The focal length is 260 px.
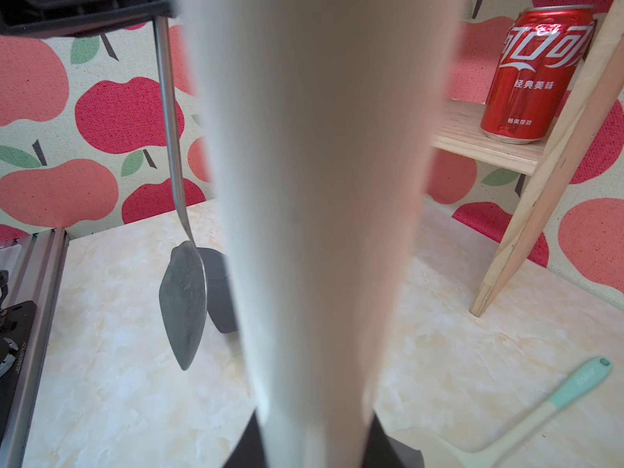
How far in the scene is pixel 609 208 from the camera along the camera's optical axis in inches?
15.20

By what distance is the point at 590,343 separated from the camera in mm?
351

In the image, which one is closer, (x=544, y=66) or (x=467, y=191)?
(x=544, y=66)

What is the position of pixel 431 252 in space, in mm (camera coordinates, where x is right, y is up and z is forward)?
(221, -31, 490)

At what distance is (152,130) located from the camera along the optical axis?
55.1 cm

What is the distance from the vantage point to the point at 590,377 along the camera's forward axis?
30.8 centimetres

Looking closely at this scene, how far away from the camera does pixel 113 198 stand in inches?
22.77

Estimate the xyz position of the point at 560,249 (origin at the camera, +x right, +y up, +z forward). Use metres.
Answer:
(0.424, -0.024, 0.451)

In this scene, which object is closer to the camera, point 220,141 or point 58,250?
point 220,141

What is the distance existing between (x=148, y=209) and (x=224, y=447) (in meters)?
0.537

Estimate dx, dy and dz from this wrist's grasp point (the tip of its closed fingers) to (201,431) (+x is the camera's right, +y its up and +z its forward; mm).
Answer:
(-115, -143, 181)

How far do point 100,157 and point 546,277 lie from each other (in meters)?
0.855

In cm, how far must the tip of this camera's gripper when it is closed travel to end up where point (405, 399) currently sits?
26.1

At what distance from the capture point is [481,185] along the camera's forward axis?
20.87 inches

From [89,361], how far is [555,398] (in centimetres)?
54.9

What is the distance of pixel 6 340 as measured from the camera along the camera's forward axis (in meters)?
0.336

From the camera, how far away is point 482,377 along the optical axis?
31.8 centimetres

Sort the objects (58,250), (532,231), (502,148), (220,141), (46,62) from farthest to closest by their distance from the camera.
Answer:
(58,250)
(46,62)
(532,231)
(502,148)
(220,141)

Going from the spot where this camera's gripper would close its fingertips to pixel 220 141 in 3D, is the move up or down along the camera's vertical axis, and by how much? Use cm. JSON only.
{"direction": "up", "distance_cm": 6.8}

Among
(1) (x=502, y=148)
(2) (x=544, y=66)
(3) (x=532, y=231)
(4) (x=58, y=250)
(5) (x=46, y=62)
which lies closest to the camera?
(2) (x=544, y=66)

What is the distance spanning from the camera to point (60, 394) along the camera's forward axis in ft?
0.999

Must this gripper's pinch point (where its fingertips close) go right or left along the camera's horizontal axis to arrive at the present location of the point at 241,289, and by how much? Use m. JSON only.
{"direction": "left", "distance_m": 0.018}

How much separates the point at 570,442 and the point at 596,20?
1.245ft

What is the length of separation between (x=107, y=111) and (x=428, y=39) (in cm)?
63.8

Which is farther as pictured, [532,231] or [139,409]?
[532,231]

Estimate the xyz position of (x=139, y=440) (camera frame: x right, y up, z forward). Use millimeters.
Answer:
(-176, -196, 271)

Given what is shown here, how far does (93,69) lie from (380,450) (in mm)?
657
